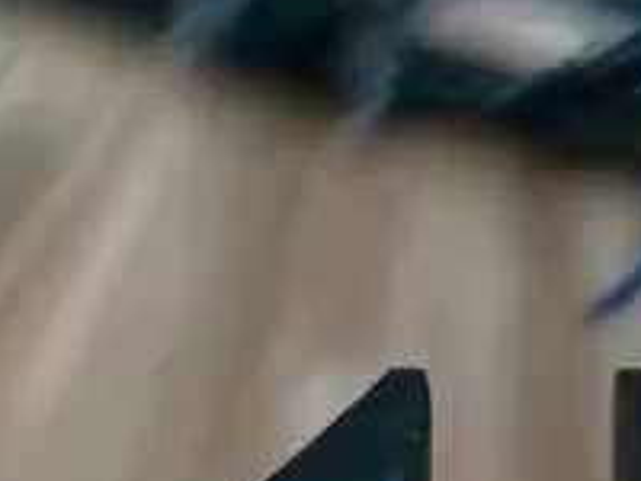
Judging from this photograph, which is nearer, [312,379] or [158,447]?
[158,447]

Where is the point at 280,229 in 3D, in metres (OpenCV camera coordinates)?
(-0.018, -0.005, 0.501)

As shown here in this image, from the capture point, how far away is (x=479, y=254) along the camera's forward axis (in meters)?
0.518

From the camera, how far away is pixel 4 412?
1.283ft

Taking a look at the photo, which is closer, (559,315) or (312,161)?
(559,315)

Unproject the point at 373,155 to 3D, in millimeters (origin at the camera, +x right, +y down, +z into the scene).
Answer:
(30, -46, 564)

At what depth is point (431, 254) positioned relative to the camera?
1.672 ft

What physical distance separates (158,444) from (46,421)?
0.134 ft

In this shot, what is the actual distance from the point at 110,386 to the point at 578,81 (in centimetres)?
31.3

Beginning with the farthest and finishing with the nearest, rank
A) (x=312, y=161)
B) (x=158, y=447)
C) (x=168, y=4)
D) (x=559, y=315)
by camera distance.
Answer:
(x=168, y=4) > (x=312, y=161) > (x=559, y=315) > (x=158, y=447)

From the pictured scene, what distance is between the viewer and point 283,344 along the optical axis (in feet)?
1.459

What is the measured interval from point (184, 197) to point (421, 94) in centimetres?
15.9

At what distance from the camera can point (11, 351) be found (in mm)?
413

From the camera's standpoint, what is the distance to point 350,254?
1.632ft

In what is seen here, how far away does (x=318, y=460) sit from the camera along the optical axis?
0.081 m

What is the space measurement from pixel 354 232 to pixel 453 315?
67 mm

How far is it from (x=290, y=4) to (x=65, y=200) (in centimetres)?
17.1

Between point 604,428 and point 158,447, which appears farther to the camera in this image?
point 604,428

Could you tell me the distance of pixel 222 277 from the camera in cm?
46.7

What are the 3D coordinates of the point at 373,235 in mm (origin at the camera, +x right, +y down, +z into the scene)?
(27, -2, 511)

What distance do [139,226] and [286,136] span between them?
11.1 centimetres

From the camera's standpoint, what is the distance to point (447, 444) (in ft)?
1.384

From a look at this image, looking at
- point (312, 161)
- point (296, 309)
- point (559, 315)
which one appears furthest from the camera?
point (312, 161)
